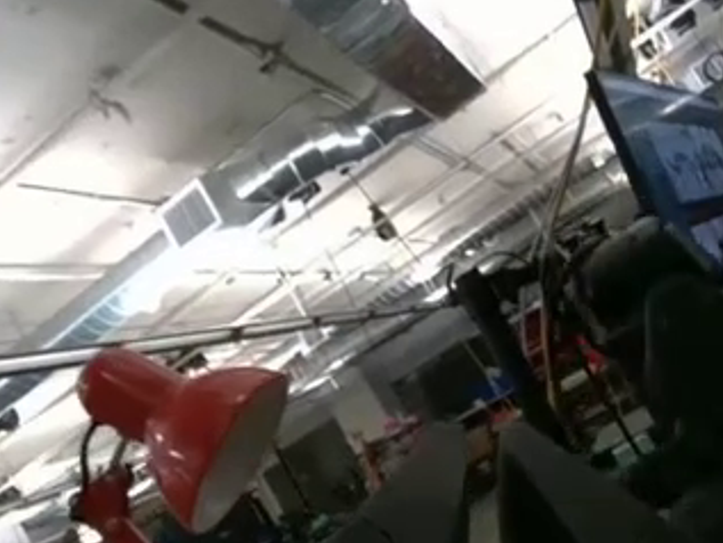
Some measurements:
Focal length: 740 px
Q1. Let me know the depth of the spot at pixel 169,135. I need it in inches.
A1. 155.6

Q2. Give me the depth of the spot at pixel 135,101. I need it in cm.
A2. 357.8

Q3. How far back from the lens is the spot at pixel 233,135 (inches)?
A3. 166.8

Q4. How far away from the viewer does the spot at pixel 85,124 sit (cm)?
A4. 352.8

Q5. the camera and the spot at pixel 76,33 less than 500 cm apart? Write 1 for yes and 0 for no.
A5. 1

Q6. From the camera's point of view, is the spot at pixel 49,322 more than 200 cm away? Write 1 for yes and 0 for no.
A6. 1

